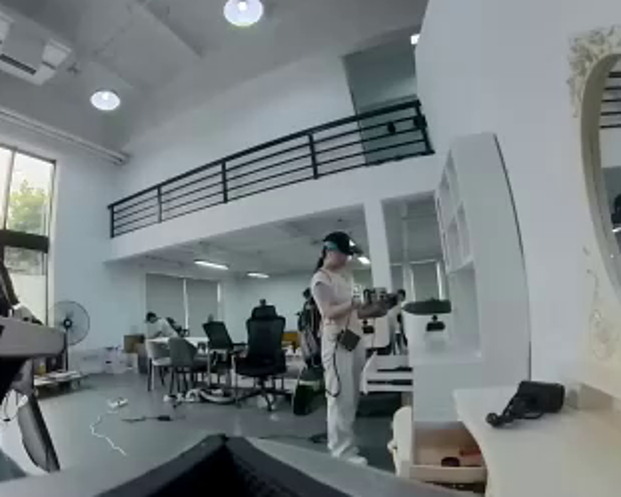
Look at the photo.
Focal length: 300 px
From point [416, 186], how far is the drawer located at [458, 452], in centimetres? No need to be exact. Somewhere around 327 centimetres.
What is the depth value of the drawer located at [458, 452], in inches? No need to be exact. Roughly 32 inches.
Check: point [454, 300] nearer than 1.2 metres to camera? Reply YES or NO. NO
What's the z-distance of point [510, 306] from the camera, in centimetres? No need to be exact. 142 centimetres from the camera.
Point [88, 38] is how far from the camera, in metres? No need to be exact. Its depth is about 3.61 metres.
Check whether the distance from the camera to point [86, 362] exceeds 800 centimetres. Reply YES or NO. NO
